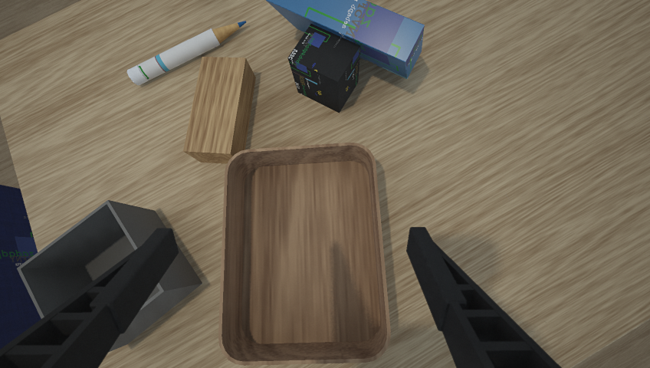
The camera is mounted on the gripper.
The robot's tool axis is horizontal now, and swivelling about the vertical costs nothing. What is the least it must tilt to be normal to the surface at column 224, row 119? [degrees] About 90 deg.
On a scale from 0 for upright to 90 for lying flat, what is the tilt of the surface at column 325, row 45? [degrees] About 90 deg.
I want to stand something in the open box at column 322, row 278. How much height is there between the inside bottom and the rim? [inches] About 1.7 inches.
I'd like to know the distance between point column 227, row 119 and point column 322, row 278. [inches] About 6.9 inches.
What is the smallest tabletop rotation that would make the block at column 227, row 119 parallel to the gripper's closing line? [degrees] About 85 deg.
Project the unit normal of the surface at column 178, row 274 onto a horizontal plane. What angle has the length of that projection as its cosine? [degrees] About 0 deg.
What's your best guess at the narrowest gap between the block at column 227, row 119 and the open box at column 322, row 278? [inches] About 0.4 inches.
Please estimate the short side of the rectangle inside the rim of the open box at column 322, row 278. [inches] About 5.0 inches.
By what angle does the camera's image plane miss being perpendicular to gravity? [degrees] About 14 deg.
